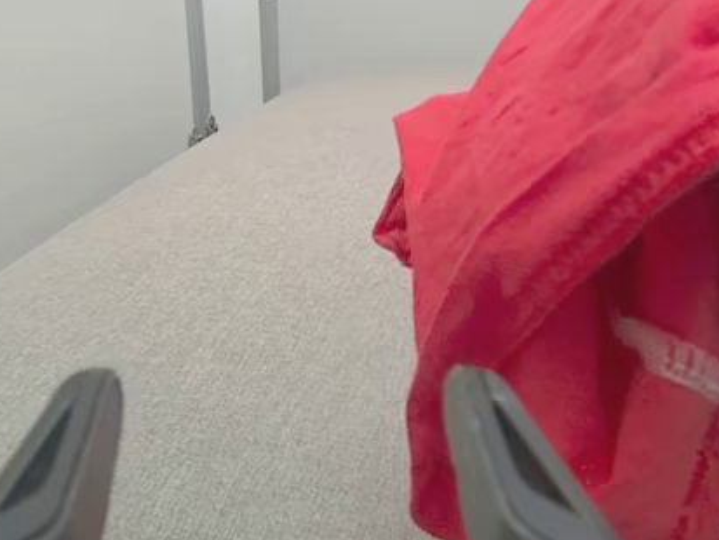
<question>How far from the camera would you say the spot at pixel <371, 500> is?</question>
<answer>34.8 cm</answer>
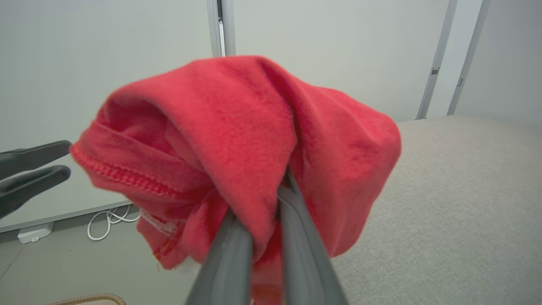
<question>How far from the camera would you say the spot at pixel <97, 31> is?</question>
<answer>54.8 cm</answer>
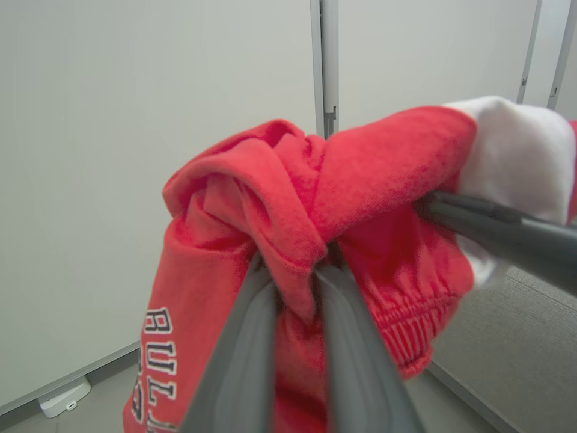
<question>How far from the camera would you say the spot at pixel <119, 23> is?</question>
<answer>47.8 cm</answer>
